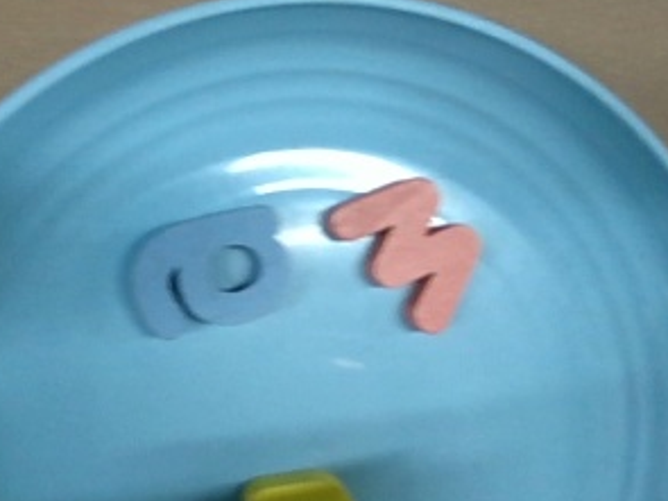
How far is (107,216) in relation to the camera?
0.595 ft

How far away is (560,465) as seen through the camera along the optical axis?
0.208 m

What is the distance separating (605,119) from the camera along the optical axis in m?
0.186

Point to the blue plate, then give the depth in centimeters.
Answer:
(281, 402), 19.4 centimeters

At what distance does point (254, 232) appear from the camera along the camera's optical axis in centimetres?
18.8

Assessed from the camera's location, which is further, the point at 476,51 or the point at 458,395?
the point at 458,395

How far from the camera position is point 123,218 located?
18.3 cm

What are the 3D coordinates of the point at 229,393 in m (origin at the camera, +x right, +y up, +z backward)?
(-0.023, -0.031, -0.192)

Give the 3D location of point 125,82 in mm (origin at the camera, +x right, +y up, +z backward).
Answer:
(-41, 33, -171)

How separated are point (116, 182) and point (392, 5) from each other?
6.7 centimetres

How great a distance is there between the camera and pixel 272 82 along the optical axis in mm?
182

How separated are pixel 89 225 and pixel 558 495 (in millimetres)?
124

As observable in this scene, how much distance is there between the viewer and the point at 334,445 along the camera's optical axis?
198 millimetres

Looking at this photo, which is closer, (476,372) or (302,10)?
(302,10)

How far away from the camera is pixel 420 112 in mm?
190

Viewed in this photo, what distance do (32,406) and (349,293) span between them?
71 millimetres

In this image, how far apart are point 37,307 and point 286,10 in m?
0.079

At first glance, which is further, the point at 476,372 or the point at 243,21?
the point at 476,372
